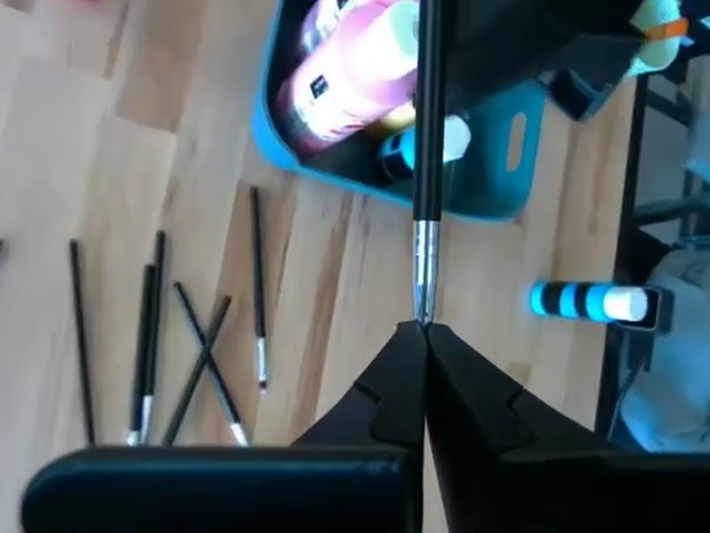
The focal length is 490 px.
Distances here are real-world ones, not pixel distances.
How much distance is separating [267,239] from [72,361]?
14.2cm

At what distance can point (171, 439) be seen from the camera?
1.044 ft

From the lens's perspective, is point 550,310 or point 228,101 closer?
point 228,101

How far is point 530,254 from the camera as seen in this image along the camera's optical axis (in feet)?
1.50

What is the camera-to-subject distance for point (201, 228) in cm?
33.1

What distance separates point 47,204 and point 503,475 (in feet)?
1.04

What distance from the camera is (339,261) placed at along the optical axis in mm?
374

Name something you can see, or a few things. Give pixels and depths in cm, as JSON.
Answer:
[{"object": "paintbrush", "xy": [425, 147], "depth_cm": 10.7}]

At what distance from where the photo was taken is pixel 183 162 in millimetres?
327

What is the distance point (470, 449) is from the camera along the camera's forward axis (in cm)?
6.8

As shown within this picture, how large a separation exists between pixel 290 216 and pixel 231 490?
1.080 ft

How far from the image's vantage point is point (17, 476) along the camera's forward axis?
0.29m

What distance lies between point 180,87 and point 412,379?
31.0 cm

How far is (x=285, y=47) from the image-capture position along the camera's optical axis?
30.6 cm

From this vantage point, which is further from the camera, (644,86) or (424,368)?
(644,86)

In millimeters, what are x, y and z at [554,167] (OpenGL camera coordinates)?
(199, 98, -473)

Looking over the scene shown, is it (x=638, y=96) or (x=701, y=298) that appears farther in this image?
(x=701, y=298)

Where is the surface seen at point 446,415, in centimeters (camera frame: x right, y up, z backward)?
(1.5, -2.5, -8.0)
